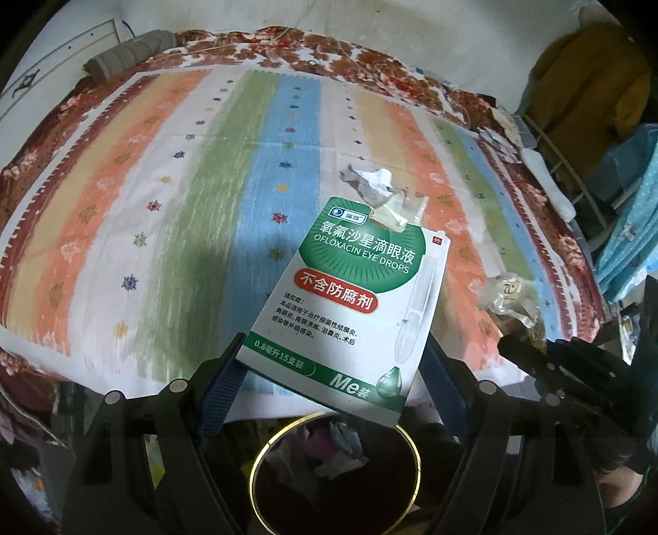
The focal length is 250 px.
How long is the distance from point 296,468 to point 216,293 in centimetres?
37.8

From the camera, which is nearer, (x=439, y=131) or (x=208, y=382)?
(x=208, y=382)

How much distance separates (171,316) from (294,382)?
0.740ft

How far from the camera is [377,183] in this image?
0.375 metres

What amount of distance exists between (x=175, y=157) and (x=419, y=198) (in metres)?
0.409

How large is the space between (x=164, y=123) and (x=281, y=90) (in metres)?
0.314

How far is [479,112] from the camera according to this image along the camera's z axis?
86.8cm

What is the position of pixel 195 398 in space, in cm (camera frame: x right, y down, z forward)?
(-4.5, 4.2, 6.7)

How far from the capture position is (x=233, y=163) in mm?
366

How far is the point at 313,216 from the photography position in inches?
14.14

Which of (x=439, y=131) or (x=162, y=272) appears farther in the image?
(x=439, y=131)

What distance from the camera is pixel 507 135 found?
860 mm

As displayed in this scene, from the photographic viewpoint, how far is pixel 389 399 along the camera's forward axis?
8.5 cm

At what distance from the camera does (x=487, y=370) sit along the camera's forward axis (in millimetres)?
337

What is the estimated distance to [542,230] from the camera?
0.607 meters

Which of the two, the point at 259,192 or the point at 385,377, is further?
the point at 259,192

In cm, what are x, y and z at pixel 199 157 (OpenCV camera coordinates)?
(-22.5, -19.4, 35.3)

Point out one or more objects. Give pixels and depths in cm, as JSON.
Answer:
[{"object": "bed", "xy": [123, 205], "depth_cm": 27.3}, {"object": "gold-rimmed trash bin", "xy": [262, 453], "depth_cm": 24.3}]
